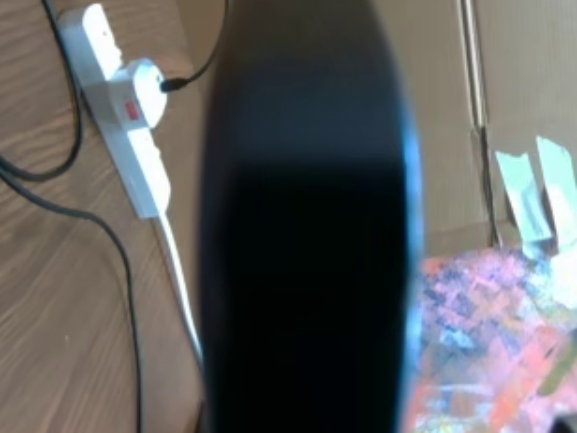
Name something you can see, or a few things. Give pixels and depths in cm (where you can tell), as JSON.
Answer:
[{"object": "cardboard wall", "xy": [521, 25], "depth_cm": 94.1}, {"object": "cable", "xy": [135, 358]}, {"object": "socket", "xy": [124, 107], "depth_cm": 51.6}]

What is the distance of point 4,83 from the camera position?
400mm

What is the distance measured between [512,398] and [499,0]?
770mm

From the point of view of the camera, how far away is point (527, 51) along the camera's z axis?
0.957m

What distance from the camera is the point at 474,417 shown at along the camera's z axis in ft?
4.087

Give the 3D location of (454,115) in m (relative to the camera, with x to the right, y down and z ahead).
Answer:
(0.276, -0.169, 1.001)

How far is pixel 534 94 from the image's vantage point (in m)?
0.984

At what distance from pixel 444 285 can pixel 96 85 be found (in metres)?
0.803

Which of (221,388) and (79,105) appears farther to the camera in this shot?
(79,105)

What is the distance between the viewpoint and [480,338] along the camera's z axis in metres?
1.174

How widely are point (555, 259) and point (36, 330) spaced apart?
0.963m

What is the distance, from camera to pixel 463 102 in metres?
0.992

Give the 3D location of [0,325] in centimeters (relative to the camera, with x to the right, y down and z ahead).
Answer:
(-16.6, 6.2, 35.5)

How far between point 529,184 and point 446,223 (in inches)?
6.15

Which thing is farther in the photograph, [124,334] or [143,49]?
[143,49]

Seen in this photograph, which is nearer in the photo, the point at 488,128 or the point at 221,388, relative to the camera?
the point at 221,388

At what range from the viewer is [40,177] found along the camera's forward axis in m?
0.425

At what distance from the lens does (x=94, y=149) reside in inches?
20.70
